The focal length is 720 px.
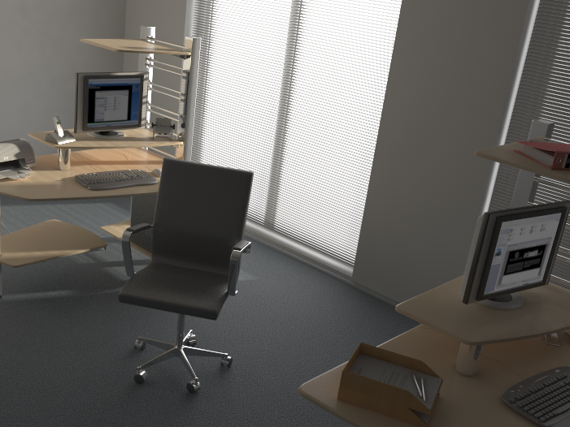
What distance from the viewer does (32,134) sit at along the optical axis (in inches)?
177

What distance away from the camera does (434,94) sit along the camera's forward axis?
4.47 metres

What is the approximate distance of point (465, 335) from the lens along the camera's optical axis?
2.67 m

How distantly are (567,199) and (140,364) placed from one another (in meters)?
2.52

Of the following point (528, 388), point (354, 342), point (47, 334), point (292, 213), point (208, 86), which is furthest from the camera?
point (208, 86)

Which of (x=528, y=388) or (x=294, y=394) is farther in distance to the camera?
(x=294, y=394)

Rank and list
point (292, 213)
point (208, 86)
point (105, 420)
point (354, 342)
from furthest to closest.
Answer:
point (208, 86)
point (292, 213)
point (354, 342)
point (105, 420)

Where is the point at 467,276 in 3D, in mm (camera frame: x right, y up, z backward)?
(702, -243, -2807)

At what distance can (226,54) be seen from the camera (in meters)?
5.68

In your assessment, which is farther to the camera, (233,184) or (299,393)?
(233,184)

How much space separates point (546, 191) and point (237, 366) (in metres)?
2.00

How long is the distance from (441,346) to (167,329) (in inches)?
72.6

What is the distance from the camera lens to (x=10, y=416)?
10.6 ft

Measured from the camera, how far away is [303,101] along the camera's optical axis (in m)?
5.40

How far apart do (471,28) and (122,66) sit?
11.1ft

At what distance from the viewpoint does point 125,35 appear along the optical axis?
640cm

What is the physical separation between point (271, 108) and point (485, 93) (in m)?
1.87

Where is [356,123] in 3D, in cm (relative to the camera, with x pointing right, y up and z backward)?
(48, 61, -496)

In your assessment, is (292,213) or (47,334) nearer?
(47,334)

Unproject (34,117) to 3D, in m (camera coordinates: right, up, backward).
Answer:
(-2.10, 0.81, -5.98)

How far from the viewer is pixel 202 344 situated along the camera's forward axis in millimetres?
4077

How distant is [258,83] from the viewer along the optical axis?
18.1ft

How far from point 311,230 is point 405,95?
1311 millimetres
